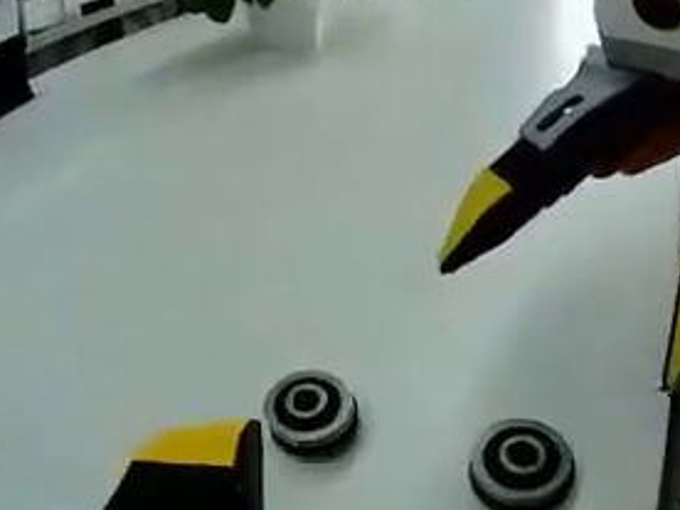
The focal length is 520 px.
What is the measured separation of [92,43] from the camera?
2435 mm

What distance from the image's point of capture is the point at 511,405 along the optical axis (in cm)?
23.5

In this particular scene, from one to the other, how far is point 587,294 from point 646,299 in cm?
3.7

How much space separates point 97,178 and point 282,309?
0.315m

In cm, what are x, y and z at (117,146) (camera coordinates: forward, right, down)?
(57.2, -27.2, -11.4)

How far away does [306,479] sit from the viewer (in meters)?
0.224

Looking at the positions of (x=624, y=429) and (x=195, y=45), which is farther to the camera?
(x=195, y=45)

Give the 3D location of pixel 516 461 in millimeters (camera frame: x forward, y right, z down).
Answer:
(191, 65, 86)

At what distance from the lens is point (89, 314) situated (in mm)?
338

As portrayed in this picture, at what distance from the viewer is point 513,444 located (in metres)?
0.197

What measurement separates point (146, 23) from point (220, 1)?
220.5 centimetres

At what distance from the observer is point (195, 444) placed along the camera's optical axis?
0.106 m

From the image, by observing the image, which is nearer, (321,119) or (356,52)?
(321,119)

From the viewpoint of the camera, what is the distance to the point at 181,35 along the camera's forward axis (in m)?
1.027

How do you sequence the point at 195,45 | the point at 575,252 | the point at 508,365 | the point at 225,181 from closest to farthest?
1. the point at 508,365
2. the point at 575,252
3. the point at 225,181
4. the point at 195,45

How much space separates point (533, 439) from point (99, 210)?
0.413m

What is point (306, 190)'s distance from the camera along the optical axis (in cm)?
42.7

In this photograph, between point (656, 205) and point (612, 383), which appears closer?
point (612, 383)

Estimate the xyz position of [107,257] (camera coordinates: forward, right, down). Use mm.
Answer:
(391, -190, 7)

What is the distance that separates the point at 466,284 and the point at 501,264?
0.094ft

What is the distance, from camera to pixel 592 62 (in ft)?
0.701

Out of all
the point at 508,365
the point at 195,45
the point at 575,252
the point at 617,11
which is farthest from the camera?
the point at 195,45

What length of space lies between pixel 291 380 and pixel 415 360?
67 millimetres
